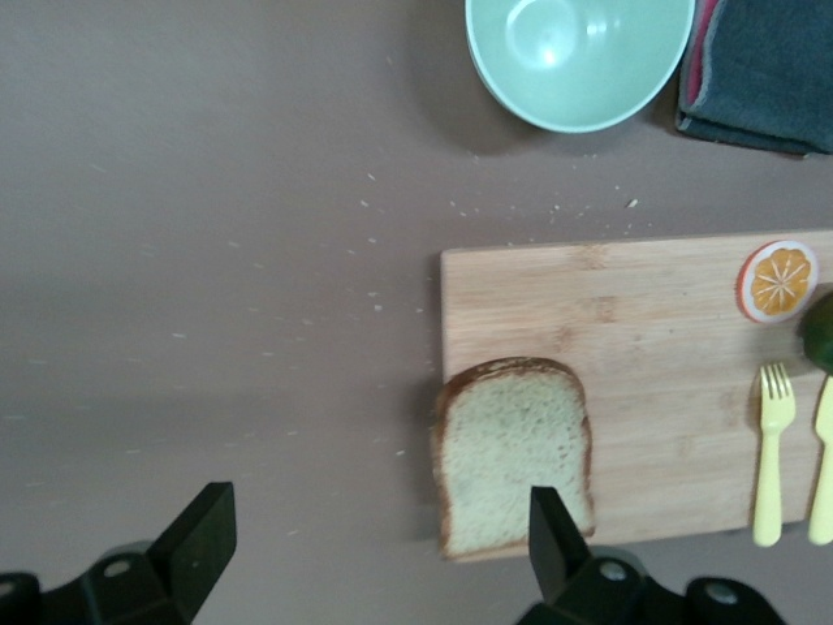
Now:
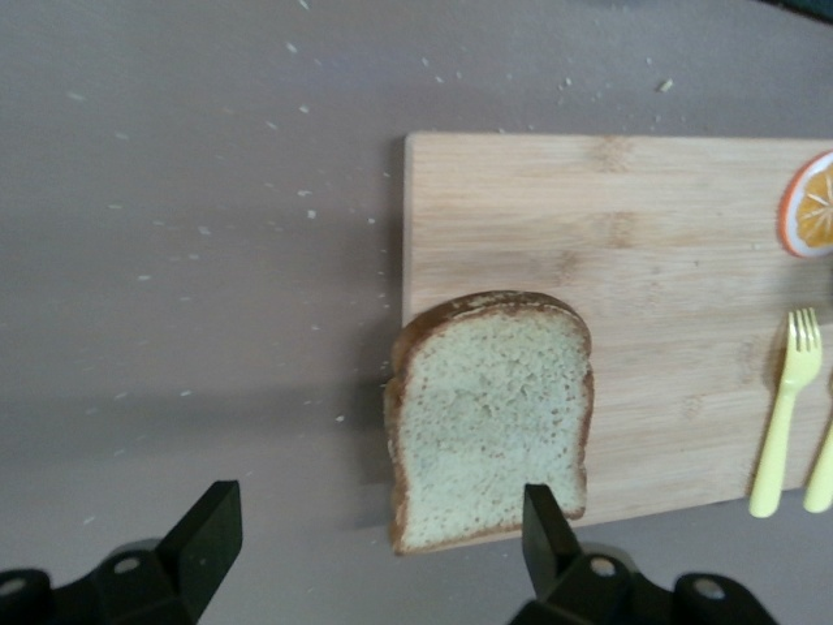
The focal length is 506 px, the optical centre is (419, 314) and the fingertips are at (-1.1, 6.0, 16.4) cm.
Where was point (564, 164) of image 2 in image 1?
[555, 266]
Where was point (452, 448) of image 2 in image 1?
[482, 475]
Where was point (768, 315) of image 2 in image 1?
[742, 370]
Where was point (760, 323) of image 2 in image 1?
[736, 376]
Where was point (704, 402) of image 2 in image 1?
[695, 442]
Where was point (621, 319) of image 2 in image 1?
[613, 376]
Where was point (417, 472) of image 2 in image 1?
[456, 493]
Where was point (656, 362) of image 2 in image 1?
[647, 409]
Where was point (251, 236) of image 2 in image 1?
[338, 324]
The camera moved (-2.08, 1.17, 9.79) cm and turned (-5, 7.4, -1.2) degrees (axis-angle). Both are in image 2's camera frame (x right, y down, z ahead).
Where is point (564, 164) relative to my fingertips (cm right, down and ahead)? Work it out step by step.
Same point in image 1: (555, 266)
Lens distortion: small
With the camera's turn undone = (555, 266) rotated by (5, -7.4, 1.2) degrees = (489, 225)
Shift in x = 489 - 564 = -75 px
Pixels from centre = 489 - 419 = 70 px
Depth = (focal length * move right - pixels from centre * move ahead) / shift = (506 * (-2.08) - 70 * 9.79) / (-75) = (-1052.48 - 685.3) / (-75) = -1737.78 / (-75) = 23.2 cm
Right of the camera = (x - centre x) * depth / focal length = (564 - 419) * 23.2 / 506 = 6.6 cm
Down from the camera = (y - centre y) * depth / focal length = (164 - 314) * 23.2 / 506 = -6.9 cm
Offset = (right, down, depth) - fingertips = (6.6, -6.9, 23.2) - (-1.1, 6.0, 16.4) = (7.7, -12.9, 6.8) cm
Between the fingers? no
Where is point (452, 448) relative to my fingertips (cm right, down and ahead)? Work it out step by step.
Same point in image 1: (482, 475)
Lens distortion: small
With the camera's turn undone = (482, 475) rotated by (5, -7.4, 1.2) degrees = (413, 427)
Shift in x = 413 - 452 = -39 px
Pixels from centre = 413 - 419 = -6 px
Depth = (focal length * move right - pixels from centre * move ahead) / shift = (506 * (-2.08) - (-6) * 9.79) / (-39) = (-1052.48 - (-58.74)) / (-39) = -993.74 / (-39) = 25.5 cm
Right of the camera = (x - centre x) * depth / focal length = (452 - 419) * 25.5 / 506 = 1.7 cm
Down from the camera = (y - centre y) * depth / focal length = (448 - 314) * 25.5 / 506 = 6.8 cm
Offset = (right, down, depth) - fingertips = (1.7, 6.8, 25.5) - (-1.1, 6.0, 16.4) = (2.8, 0.8, 9.1) cm
Between the fingers? no
